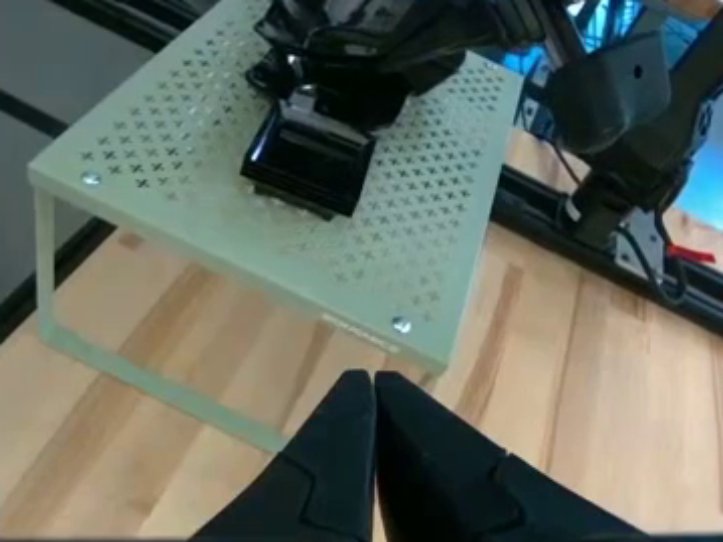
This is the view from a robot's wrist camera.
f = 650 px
Input: Between the mat at <190, 138> and the plate at <313, 160>, how far is it, in mm?
Output: 73
Input: Give me the range from the camera to the mat at <190, 138>. (Unit: mm)
Output: 365
Input: Out of the point at <639, 412> and the point at <303, 69>, which is closer in?
Output: point at <303, 69>
Input: Are the camera and the plate at <313, 160> separated by more than 700 mm? Reply YES or NO.
Output: NO.
Input: What is the depth value of the point at <585, 440>, in mm?
Output: 514
Input: what is distance of the point at <57, 474> to the camera
(Unit: mm)
Output: 367
